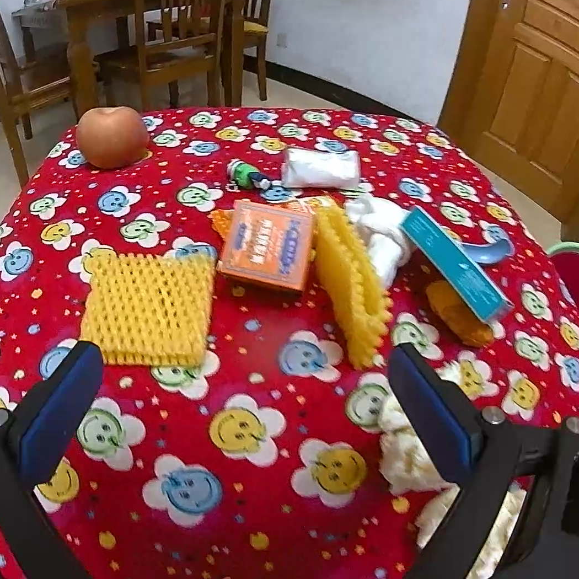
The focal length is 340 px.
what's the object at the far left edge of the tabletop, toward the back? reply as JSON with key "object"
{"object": "round reddish-brown fruit, looks like an apple"}

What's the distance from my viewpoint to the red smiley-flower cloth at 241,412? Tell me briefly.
The depth is 16.3 cm.

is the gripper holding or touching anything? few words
Nothing held, jaws open

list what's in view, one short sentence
A table with a red flowered cloth holds a round fruit, yellow foam netting, an orange box, a teal box, a white packet and some crumpled white material, with wooden chairs and a door behind.

